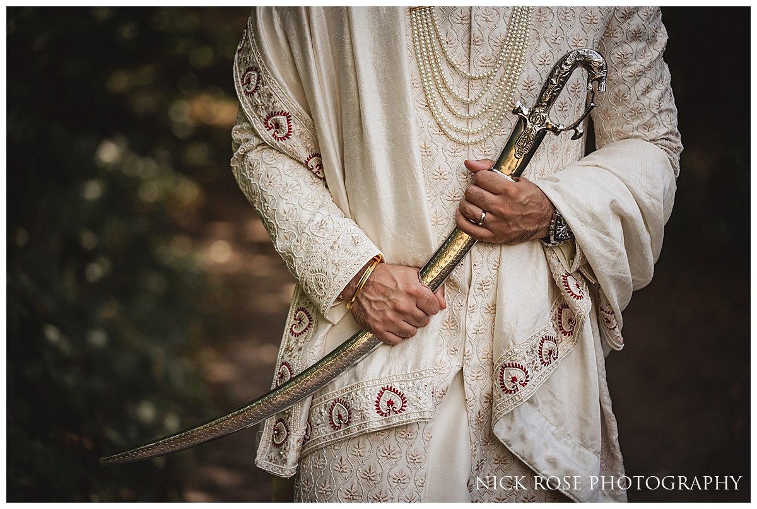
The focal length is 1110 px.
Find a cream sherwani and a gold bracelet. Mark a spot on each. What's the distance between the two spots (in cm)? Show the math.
Cream sherwani: at (402, 204), depth ≈ 141.4 cm
Gold bracelet: at (364, 279), depth ≈ 140.8 cm
Offset across the image ≈ 10.7 cm
Depth offset = 141.4 − 140.8 = 0.6 cm
Straight-line distance = √(offset across the image² + depth offset²) = √(10.7² + 0.6²) = 10.7 cm
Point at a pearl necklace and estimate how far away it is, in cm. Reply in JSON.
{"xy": [450, 91], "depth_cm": 142.0}
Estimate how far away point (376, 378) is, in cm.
140.3
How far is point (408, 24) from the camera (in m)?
1.429
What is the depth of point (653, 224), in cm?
146.6
